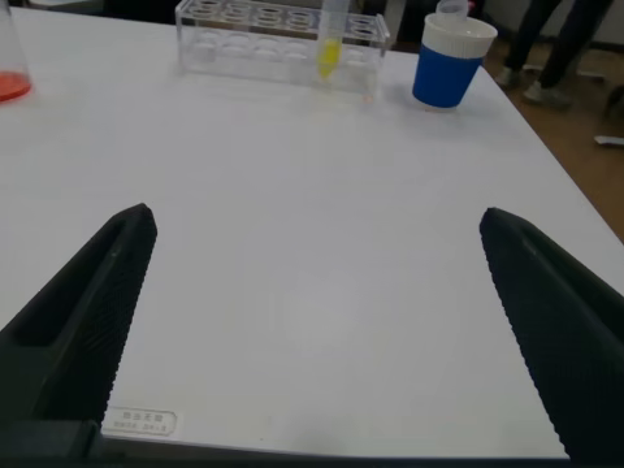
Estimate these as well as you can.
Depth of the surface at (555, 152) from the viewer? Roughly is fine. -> 2.05 meters
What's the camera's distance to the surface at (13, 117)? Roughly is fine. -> 0.39 meters
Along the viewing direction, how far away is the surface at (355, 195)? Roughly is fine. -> 0.37 meters
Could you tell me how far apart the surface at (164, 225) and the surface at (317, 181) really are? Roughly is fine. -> 0.14 meters
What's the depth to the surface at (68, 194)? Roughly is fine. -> 0.32 meters
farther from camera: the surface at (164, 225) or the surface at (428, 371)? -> the surface at (164, 225)
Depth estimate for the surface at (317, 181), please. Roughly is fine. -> 0.37 meters
